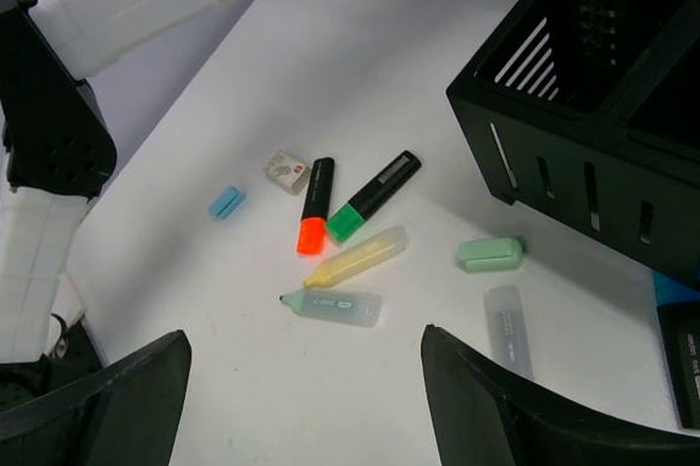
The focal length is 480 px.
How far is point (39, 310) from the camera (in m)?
0.430
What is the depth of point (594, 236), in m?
0.318
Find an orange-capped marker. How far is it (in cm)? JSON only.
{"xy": [321, 184], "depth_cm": 47.7}
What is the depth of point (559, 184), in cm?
29.1
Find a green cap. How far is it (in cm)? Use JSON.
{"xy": [348, 218], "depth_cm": 44.0}
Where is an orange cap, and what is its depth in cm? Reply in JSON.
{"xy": [312, 227], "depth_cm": 46.1}
